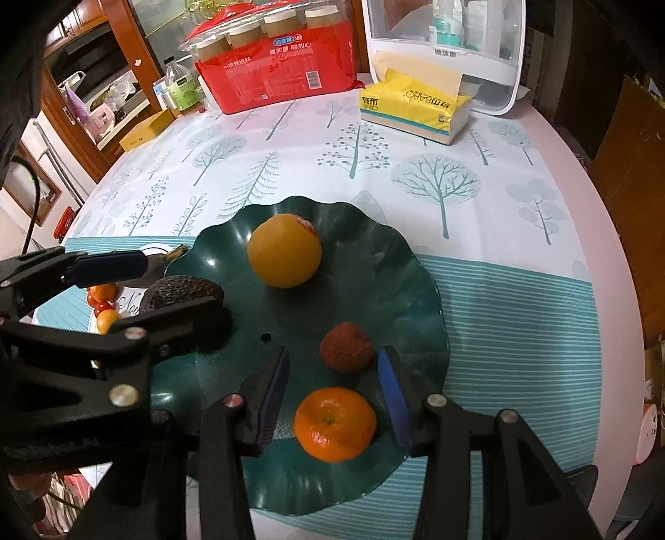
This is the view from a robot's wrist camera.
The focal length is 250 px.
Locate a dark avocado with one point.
(179, 290)
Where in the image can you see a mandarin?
(334, 423)
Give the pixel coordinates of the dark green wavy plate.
(398, 290)
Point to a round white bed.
No round white bed in view.
